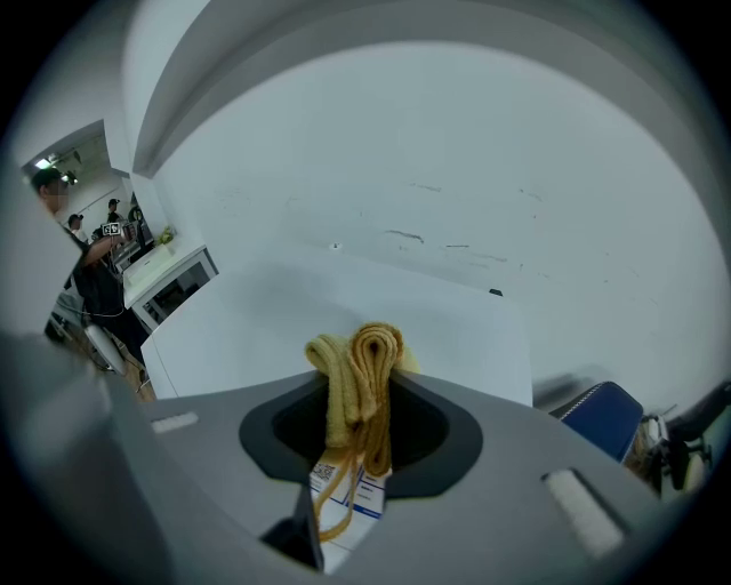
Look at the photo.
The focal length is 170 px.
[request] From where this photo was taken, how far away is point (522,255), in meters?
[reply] 0.25 m
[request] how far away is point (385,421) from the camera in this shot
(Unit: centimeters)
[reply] 8 cm
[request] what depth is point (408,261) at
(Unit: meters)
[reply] 0.36 m
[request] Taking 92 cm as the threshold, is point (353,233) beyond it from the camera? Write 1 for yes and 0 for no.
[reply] 0
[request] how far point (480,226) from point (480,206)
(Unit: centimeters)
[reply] 4 cm
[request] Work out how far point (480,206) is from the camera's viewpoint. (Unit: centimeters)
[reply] 24 cm
